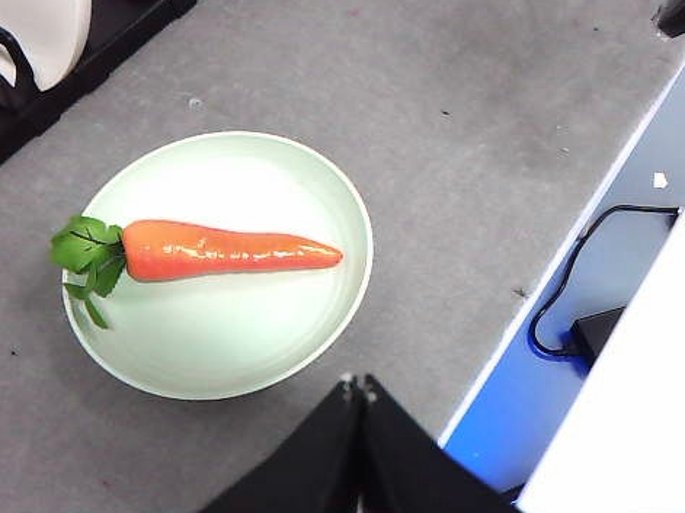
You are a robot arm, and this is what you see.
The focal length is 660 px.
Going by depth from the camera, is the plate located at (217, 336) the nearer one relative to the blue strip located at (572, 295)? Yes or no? yes
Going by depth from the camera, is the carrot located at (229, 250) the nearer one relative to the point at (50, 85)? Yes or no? yes
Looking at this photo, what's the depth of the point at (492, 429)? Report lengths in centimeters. approximately 107.0cm
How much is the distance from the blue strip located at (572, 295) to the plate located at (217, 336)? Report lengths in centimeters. approximately 92.8cm
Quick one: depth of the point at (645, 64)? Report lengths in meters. approximately 0.528m
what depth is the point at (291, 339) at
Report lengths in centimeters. approximately 41.4cm
